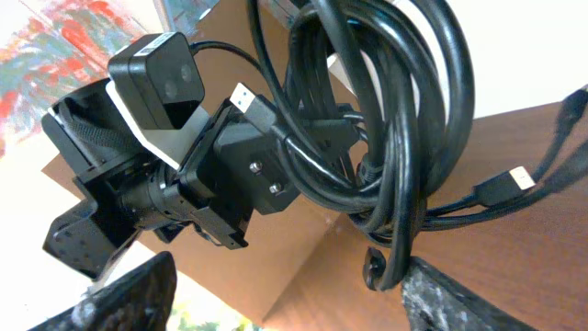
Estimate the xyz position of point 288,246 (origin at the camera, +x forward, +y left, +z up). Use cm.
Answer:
(99.9, 1.3, -27.7)

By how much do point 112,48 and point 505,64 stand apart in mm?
2610

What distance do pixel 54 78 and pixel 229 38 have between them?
6.544 feet

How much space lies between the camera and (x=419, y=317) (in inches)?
3.32

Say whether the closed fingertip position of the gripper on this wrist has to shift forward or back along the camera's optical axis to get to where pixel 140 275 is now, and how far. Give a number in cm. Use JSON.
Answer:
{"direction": "back", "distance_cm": 1.8}

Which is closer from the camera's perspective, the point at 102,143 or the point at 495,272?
the point at 102,143

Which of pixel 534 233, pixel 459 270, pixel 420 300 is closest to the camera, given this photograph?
pixel 420 300

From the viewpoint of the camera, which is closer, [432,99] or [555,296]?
[432,99]

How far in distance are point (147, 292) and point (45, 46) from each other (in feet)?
9.529

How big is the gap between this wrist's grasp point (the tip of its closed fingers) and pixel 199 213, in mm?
96

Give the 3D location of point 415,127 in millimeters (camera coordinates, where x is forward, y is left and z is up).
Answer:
(87, -36, 11)

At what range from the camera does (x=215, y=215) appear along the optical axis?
0.573 feet

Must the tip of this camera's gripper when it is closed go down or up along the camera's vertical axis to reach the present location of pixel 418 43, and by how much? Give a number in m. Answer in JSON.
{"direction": "up", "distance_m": 0.069}

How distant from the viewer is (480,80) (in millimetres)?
677

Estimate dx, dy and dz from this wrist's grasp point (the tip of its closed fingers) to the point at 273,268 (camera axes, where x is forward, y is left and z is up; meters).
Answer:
(0.889, 0.061, -0.311)

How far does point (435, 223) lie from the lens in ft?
0.583

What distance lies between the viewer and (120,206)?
244mm

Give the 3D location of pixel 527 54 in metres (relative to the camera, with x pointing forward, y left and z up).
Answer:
(0.558, -0.446, 0.207)

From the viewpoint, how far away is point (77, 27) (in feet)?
7.409

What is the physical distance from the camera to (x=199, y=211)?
172mm

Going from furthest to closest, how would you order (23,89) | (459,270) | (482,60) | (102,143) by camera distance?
(23,89) → (482,60) → (459,270) → (102,143)

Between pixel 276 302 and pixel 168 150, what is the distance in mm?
923

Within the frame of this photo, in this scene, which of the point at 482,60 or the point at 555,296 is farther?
the point at 482,60

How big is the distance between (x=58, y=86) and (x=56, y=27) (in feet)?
1.478

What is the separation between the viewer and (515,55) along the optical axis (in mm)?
576

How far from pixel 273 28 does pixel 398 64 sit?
3.360ft

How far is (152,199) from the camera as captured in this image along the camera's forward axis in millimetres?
221
